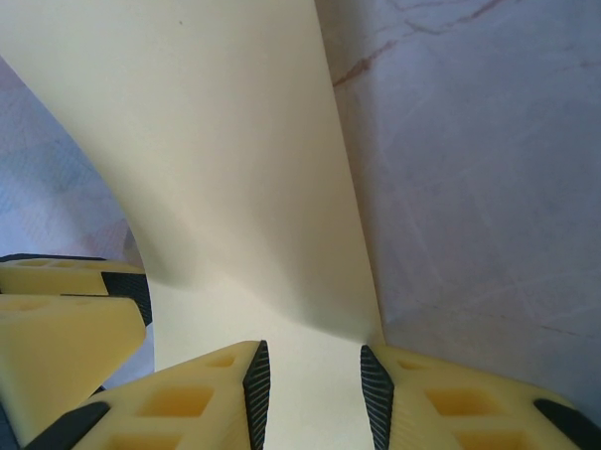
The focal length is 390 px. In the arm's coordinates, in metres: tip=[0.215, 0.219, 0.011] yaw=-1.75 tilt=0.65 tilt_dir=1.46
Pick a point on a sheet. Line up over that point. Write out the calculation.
Sheet: pixel (220, 152)
Spot straight below the gripper: (331, 347)
Gap right in the picture ~ -0.031 m
Gap up in the picture ~ 0.045 m
Picture right, in the arm's axes = (cos(yaw), sin(yaw)) = (cos(-1.75), sin(-1.75)) = (-0.178, -0.984)
Picture up, in the arm's axes = (-sin(yaw), cos(yaw)) = (0.984, -0.178)
Move = gap right * picture right + gap up * picture up = -0.031 * (-0.178, -0.984) + 0.045 * (0.984, -0.178) = (0.050, 0.022) m
New position = tip + move = (0.215, 0.219) + (0.050, 0.022) = (0.265, 0.241) m
Length of the move = sqrt(0.050**2 + 0.022**2) = 0.055 m
Lined up before the move (within 0.02 m)? 0.055 >= 0.02, so no
